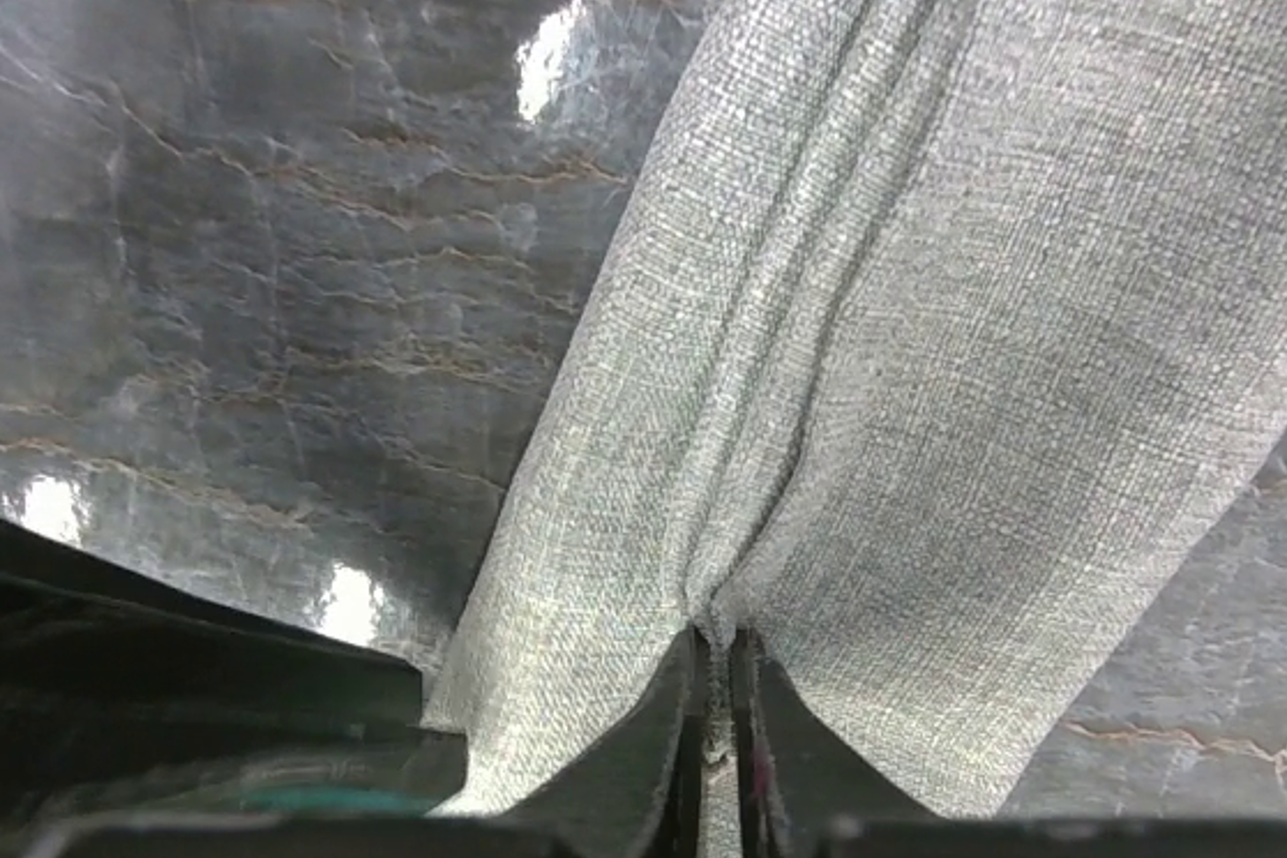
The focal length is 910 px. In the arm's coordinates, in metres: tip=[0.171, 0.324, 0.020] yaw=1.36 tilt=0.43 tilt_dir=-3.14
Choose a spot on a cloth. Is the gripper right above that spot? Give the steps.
Cloth: pixel (992, 264)
Where the gripper would land: (722, 652)
Gap right in the image: about 0.038 m
Gap up in the image: about 0.062 m
Image right, in the arm's axes = (cos(yaw), sin(yaw)) = (cos(1.36), sin(1.36)) = (0.209, 0.978)
Image up, in the arm's axes = (-sin(yaw), cos(yaw)) = (-0.978, 0.209)
Move = gap right * image right + gap up * image up = 0.038 * (0.209, 0.978) + 0.062 * (-0.978, 0.209) = (-0.053, 0.050) m
New position = tip + move = (0.171, 0.324) + (-0.053, 0.050) = (0.118, 0.374) m
Distance to move = sqrt((-0.053)^2 + 0.050^2) = 0.073 m
Lined up (within 0.02 m)? 0.073 >= 0.02, so no
